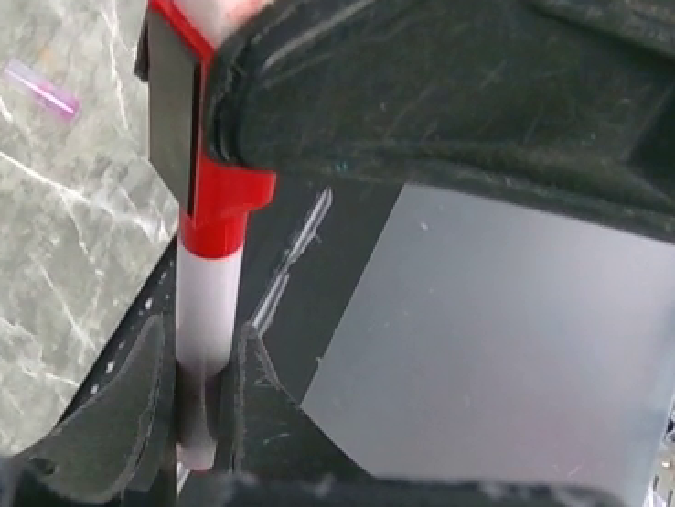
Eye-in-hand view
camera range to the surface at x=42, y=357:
33.2 cm
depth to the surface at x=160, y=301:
37.4 cm
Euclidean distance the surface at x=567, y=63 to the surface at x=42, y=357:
30.7 cm
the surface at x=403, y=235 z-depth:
49.3 cm
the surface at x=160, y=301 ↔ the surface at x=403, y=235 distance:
18.6 cm
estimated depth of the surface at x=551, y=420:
59.0 cm
